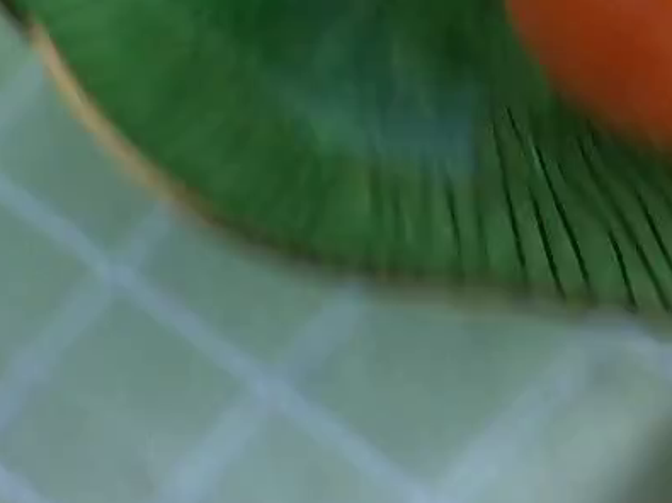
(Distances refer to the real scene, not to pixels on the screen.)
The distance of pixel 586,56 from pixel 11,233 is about 0.12 metres.
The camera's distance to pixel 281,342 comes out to 0.28 metres.
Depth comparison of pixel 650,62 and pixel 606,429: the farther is pixel 606,429.
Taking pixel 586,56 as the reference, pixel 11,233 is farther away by 0.07 metres.
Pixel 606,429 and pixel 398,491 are 0.04 metres apart.
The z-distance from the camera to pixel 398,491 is 0.28 metres.
